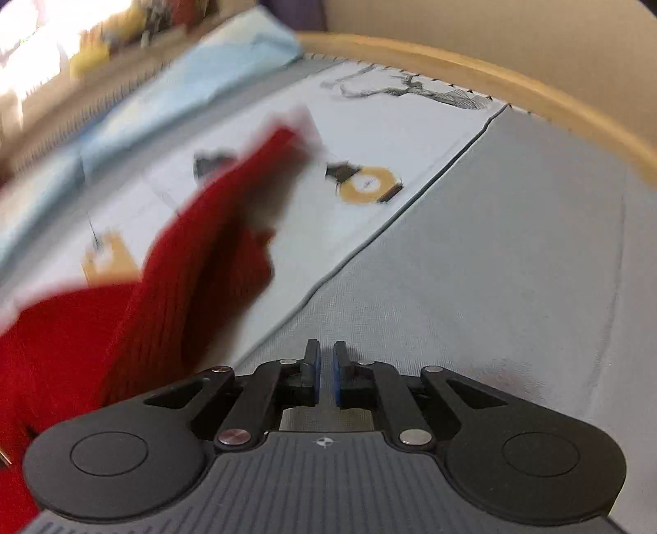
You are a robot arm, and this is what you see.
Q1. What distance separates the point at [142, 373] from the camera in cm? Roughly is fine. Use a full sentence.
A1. The image puts the point at [142, 373] at a depth of 15 cm.

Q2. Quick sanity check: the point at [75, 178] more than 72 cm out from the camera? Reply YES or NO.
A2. NO

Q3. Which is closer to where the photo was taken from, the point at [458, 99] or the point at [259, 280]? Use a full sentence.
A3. Of the two, the point at [458, 99] and the point at [259, 280], the one nearest the camera is the point at [259, 280].

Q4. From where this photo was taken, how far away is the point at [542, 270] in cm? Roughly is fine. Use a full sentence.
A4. The camera depth at the point at [542, 270] is 18 cm.

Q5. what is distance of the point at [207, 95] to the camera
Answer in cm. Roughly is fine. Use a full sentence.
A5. Measured from the camera, the point at [207, 95] is 45 cm away.

